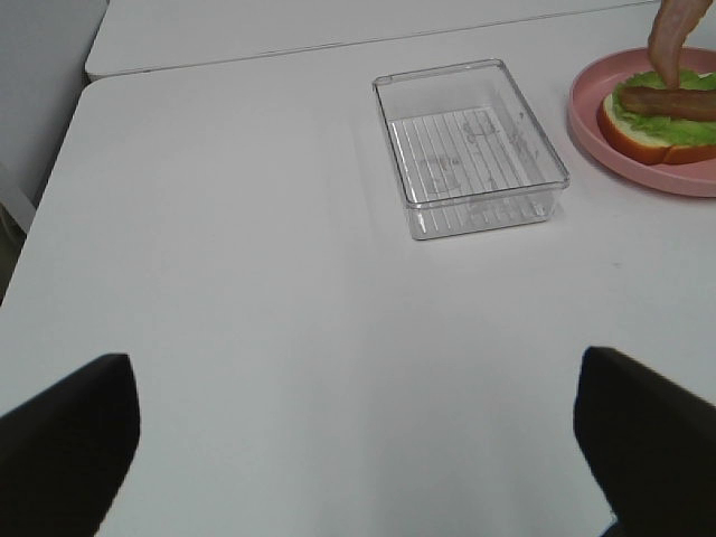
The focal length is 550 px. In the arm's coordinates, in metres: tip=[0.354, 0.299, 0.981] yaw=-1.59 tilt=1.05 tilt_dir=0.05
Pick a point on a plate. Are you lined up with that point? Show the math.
Plate: at (689, 179)
Going straight down, the gripper lands: below the image
Error right in the image ≈ 0.260 m
Error up in the image ≈ 0.282 m
Image right, in the arm's axes = (cos(yaw), sin(yaw)) = (cos(-1.59), sin(-1.59)) = (-0.019, -1.000)
Image up, in the arm's axes = (-sin(yaw), cos(yaw)) = (1.000, -0.019)
Move = error right · image right + error up · image up = 0.260 · (-0.019, -1.000) + 0.282 · (1.000, -0.019) = (0.277, -0.265) m
Target = tip + move = (0.354, 0.299) + (0.277, -0.265) = (0.631, 0.034) m
Distance to move = √(0.277² + (-0.265)²) = 0.383 m
Lined up (within 0.02 m)? 0.383 ≥ 0.02, so no
